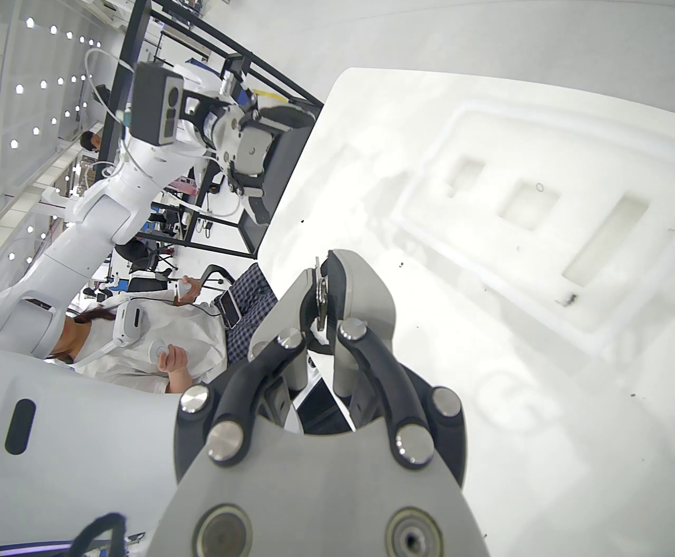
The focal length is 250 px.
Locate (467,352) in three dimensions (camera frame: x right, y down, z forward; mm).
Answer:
(189, 114, 335)

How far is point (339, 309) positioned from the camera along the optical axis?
0.10 m

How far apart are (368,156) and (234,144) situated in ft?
1.01

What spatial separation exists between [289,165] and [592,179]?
3.620 feet

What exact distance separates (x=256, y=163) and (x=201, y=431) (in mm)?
304

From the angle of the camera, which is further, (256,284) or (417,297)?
(256,284)

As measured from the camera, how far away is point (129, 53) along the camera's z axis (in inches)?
28.72

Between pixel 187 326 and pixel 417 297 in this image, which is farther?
pixel 187 326

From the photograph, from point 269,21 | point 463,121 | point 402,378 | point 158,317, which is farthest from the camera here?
point 269,21

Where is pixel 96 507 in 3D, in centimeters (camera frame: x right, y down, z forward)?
(-31.2, 32.3, 29.5)

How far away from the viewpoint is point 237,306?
0.98 meters

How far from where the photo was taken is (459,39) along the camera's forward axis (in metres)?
1.03

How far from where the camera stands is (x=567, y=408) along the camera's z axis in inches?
9.79

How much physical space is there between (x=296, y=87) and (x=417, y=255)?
0.89 meters

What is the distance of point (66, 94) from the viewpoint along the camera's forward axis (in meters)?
3.79

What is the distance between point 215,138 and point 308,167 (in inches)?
15.52

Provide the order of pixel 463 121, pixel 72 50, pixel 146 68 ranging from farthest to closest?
1. pixel 72 50
2. pixel 463 121
3. pixel 146 68

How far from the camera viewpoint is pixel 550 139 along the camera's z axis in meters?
0.27

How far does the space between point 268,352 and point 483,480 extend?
1.268ft

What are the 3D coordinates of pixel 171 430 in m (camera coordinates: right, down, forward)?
(-0.259, 0.267, 0.397)

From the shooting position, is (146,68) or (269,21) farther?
(269,21)

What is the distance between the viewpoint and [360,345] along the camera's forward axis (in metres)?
0.08

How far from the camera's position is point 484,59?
943 mm
